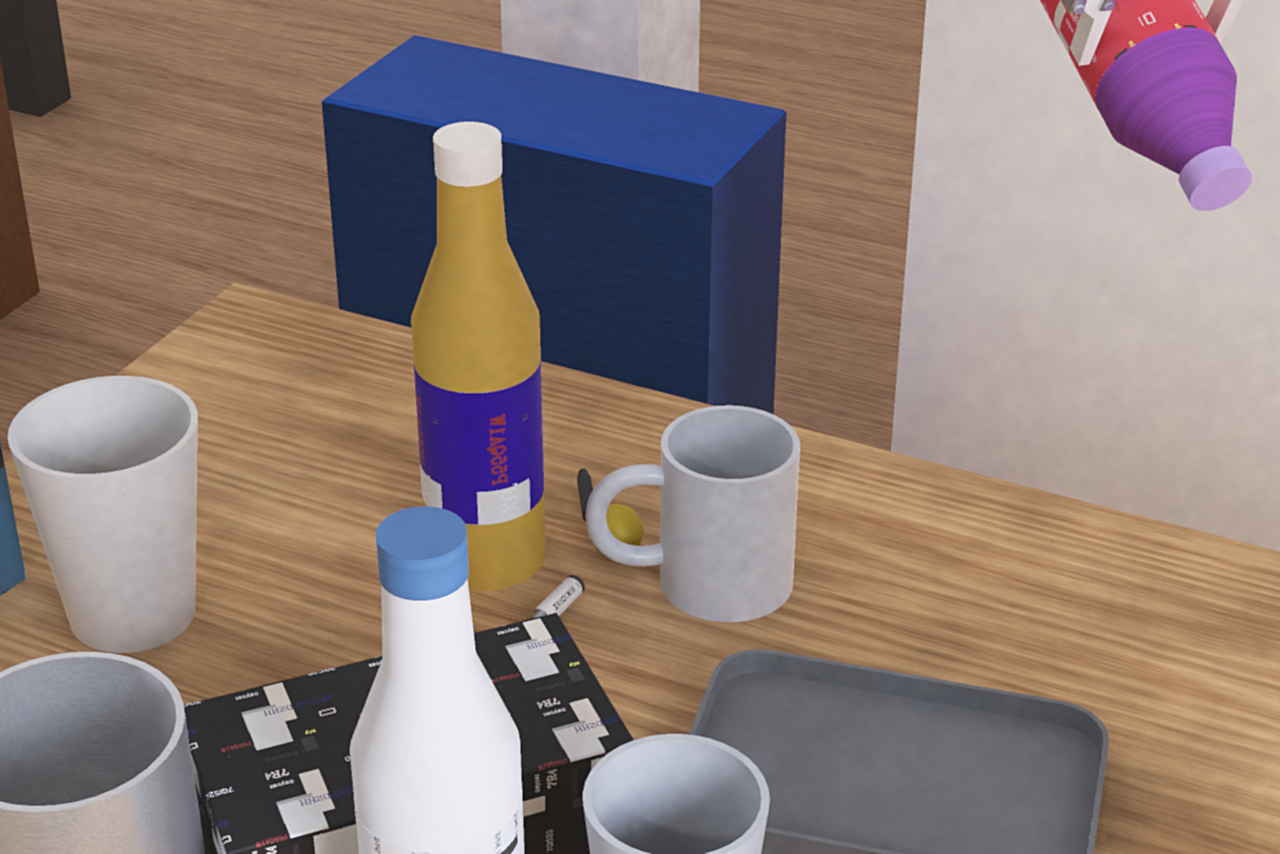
Prompt: distance camera the mug located at (715, 520)
A rough figure will do. Say it as you would aloud.
Response: One hundred two centimetres

Prompt: distance camera the point at (95, 641)
A rough figure will do. Say it as you would aloud.
Response: One hundred three centimetres

Prompt: distance camera the point at (1112, 198)
A rough figure will do. Say it as you would aloud.
Response: Two hundred twenty-eight centimetres

Prompt: distance camera the tray located at (906, 759)
A rough figure will do. Say it as you would aloud.
Response: Ninety-seven centimetres

Prompt: distance camera the bottle located at (433, 708)
A rough figure will do. Say it as you would aloud.
Response: Seventy-four centimetres

